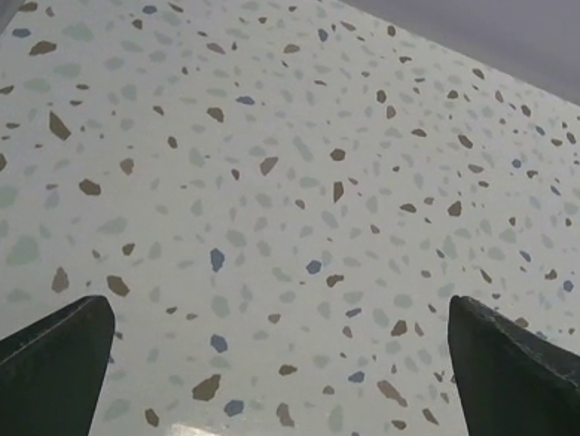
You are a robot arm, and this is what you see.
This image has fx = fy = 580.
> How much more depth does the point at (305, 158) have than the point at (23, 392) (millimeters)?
483
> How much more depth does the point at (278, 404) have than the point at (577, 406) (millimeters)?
378
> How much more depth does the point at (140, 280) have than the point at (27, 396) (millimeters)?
367
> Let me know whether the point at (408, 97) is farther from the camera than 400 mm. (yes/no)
Yes.
